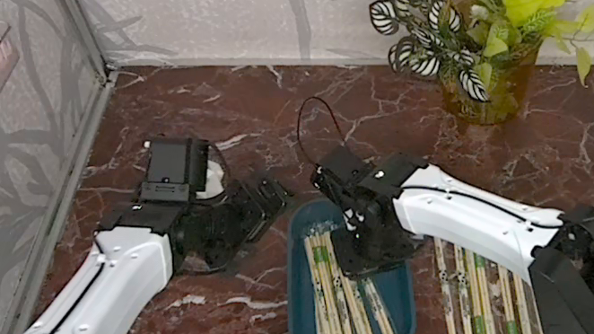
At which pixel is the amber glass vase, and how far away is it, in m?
(504, 81), 1.184 m
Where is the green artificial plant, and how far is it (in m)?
(513, 4), 0.979 m
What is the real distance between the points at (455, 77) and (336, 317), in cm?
37.8
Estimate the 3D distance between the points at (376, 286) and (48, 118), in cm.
62.6
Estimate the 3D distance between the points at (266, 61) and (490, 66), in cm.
47.7
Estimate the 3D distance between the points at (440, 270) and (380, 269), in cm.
12.4
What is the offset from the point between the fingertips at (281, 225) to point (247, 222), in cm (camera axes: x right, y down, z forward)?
-2.5, -1.9, -9.6
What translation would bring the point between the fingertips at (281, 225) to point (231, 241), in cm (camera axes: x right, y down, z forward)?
-4.1, 0.0, -11.1
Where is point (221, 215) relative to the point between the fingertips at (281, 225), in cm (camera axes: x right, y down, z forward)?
-5.0, -3.1, -12.0
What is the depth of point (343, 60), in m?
1.253
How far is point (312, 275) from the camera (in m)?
0.945
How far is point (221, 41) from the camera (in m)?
1.233
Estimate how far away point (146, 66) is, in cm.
124.9
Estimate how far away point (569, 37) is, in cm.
98.7
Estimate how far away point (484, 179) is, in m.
1.071
